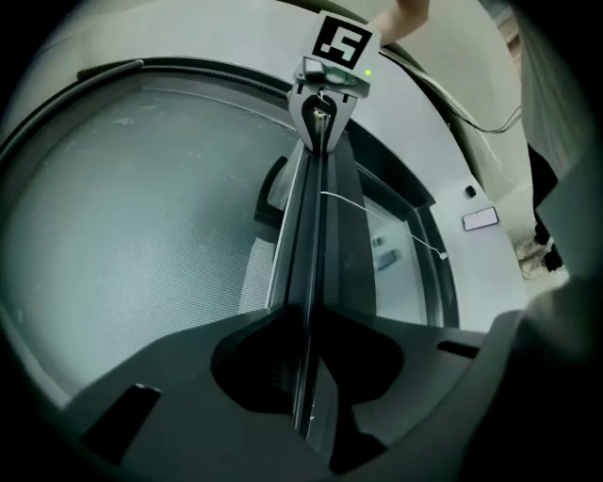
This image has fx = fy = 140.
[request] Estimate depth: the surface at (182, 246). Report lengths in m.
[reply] Roughly 0.146 m.
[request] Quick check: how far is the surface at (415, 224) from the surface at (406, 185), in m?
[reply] 0.219 m or so.
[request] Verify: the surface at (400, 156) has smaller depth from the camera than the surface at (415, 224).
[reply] yes
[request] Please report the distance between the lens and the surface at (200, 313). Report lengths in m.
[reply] It's about 0.130 m away.
